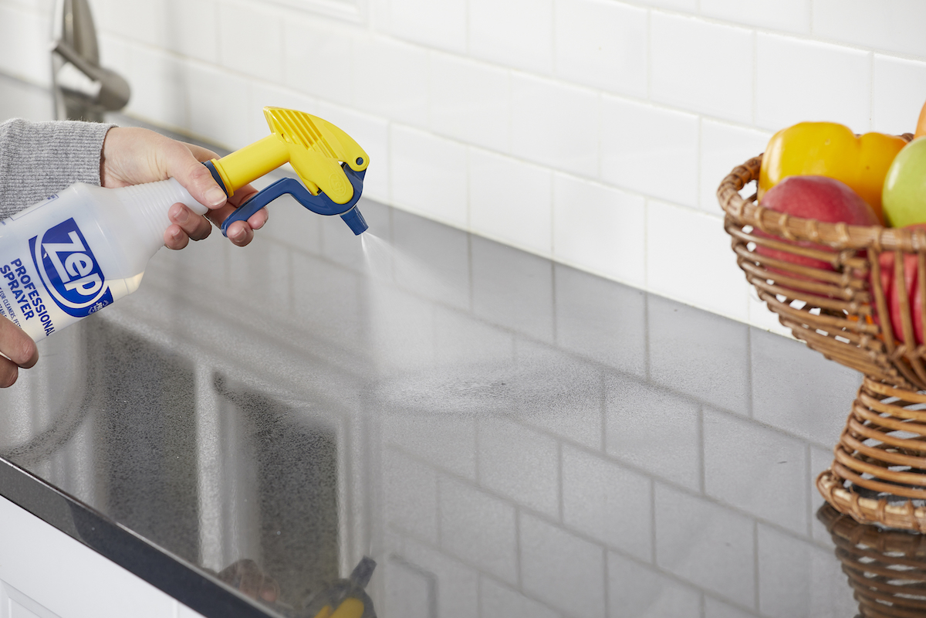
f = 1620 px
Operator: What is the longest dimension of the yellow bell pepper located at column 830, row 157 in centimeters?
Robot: 8.4 cm
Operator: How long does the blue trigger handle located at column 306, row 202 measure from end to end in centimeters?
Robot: 10.2 cm
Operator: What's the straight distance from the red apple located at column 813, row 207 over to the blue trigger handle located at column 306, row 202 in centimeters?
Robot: 42.3 cm
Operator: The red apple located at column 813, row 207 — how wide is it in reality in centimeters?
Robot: 7.1 cm
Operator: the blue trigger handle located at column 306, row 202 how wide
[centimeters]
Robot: 2.1 cm
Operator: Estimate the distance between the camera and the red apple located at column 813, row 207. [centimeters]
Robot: 100.4 cm
